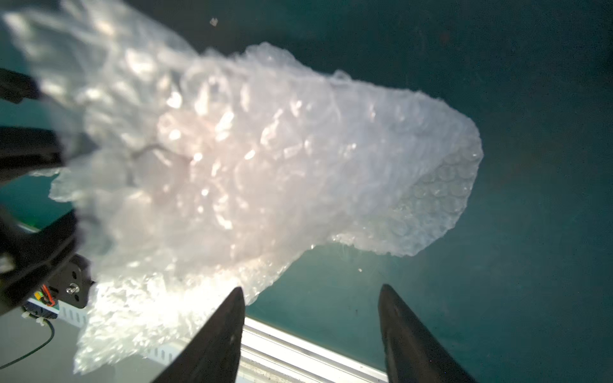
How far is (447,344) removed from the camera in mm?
207

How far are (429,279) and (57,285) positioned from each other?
43.6cm

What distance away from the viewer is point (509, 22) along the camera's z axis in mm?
138

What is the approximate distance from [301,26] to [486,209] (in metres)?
0.194

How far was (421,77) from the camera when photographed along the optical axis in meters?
0.153

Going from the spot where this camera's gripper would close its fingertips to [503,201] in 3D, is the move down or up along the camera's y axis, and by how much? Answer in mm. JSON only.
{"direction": "up", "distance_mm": 38}

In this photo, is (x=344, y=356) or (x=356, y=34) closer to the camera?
(x=356, y=34)

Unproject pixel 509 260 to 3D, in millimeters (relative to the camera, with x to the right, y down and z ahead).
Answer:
(168, 58, 177)

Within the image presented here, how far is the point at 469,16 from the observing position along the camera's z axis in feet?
0.460

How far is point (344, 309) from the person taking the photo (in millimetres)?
217

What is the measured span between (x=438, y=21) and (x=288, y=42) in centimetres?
10.3

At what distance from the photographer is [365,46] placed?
0.154m

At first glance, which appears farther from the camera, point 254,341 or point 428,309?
point 254,341

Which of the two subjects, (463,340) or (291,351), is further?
(291,351)

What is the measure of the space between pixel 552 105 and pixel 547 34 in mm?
42

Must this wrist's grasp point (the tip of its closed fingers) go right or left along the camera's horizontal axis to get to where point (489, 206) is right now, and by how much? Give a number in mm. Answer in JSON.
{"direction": "right", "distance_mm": 145}

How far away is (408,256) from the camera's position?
7.48 inches

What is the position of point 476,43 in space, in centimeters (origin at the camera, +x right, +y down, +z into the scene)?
(11.5, -8.9, 14.3)

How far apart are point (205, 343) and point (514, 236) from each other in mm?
225

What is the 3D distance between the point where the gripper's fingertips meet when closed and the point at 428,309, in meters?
0.166

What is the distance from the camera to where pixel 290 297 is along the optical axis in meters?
0.224

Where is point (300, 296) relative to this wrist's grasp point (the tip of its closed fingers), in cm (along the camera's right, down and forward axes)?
(-0.6, 5.6, 12.7)

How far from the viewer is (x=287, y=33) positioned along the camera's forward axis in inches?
6.30

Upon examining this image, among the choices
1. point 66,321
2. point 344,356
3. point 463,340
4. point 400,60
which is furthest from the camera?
point 66,321

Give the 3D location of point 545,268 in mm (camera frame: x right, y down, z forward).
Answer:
(195, 63, 174)

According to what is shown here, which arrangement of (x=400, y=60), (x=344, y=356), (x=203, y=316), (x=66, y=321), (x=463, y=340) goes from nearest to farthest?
(x=400, y=60), (x=203, y=316), (x=463, y=340), (x=344, y=356), (x=66, y=321)

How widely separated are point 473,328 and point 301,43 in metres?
0.276
